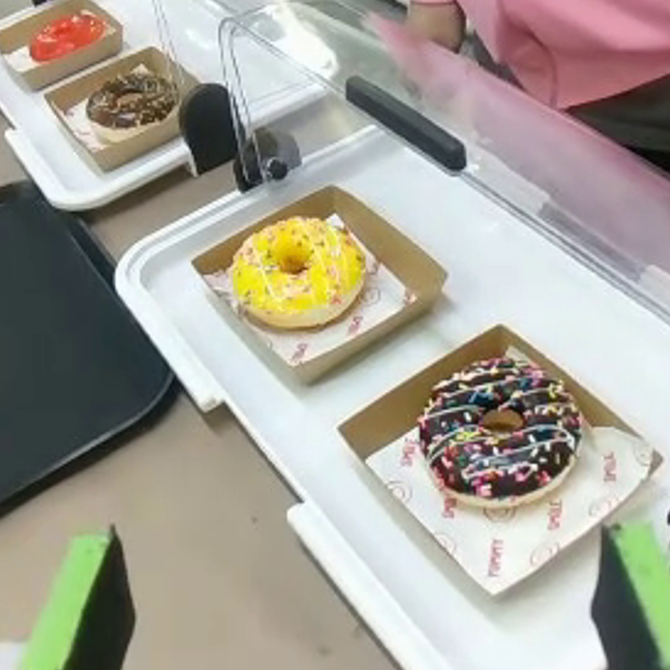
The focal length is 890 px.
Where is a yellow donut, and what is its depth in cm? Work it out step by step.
Position in the image: (295, 273)
Edge pixels: (231, 273), (364, 273)
Size in the image = 364 − 231 = 133 px
Physical size ≈ 9.3 cm
Distance = focal length × physical size ÷ size in the image = 890 × 9.3 ÷ 133 = 62.2 cm
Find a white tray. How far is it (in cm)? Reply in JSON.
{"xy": [442, 629], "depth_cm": 43.2}
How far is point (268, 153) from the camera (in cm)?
73.7
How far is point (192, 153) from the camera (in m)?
0.752
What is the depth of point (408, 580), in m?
0.458
